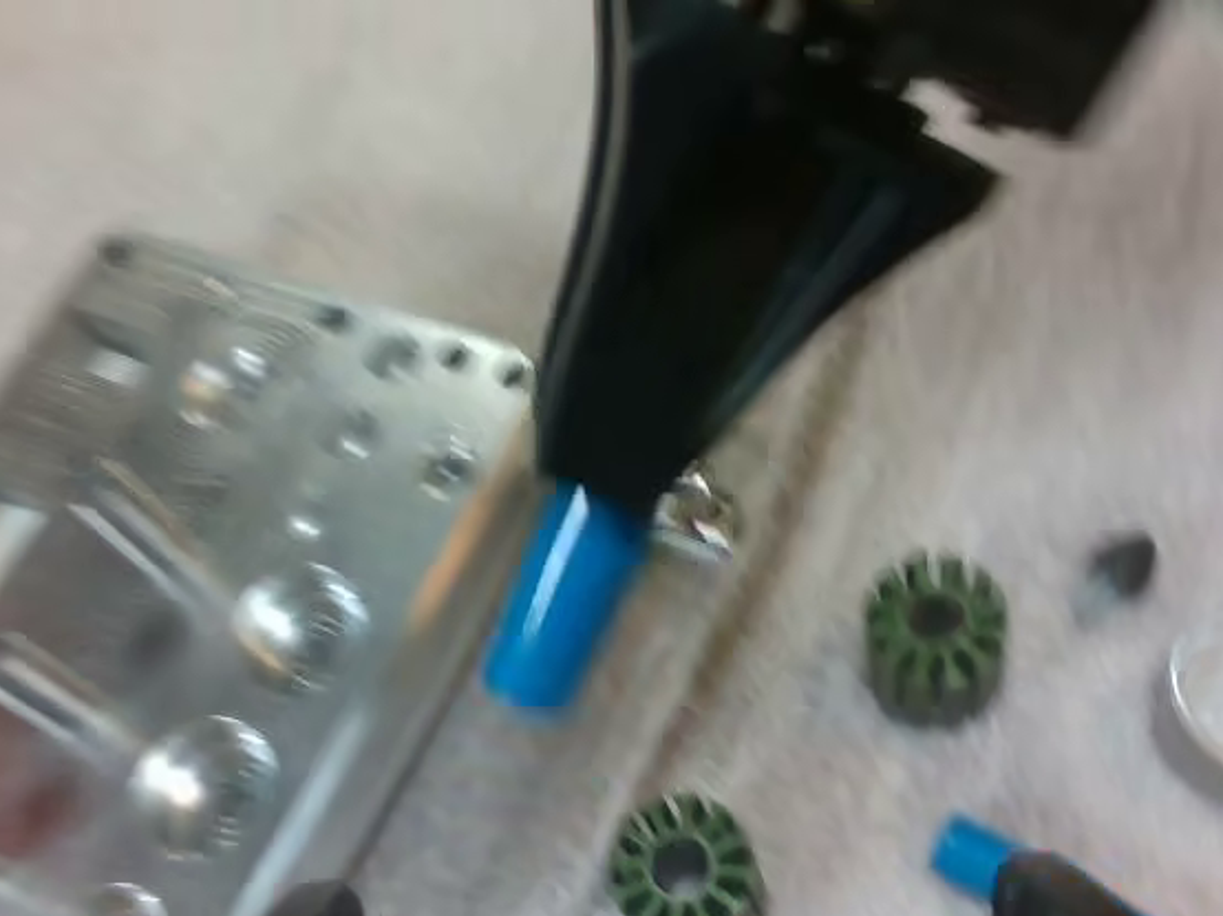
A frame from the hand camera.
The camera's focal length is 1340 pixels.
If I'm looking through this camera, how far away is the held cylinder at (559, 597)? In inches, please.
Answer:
That's 7.8 inches.
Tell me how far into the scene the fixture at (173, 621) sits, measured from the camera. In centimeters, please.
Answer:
Maybe 39.0 centimeters.
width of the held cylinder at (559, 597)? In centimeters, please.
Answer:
1.5 centimeters, roughly.
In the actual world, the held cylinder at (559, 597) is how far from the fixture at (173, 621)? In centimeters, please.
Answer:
Best guess: 22.6 centimeters.
